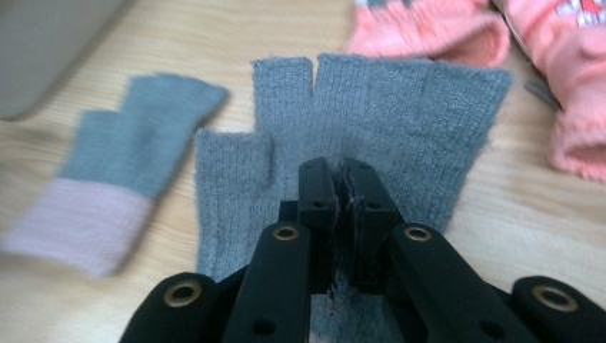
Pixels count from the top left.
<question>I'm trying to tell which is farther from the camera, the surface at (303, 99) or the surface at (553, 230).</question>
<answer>the surface at (553, 230)</answer>
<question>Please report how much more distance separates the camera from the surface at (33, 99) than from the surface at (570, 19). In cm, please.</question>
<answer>8.7 centimeters</answer>
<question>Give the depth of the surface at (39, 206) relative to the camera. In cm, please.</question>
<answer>20.2 centimeters</answer>
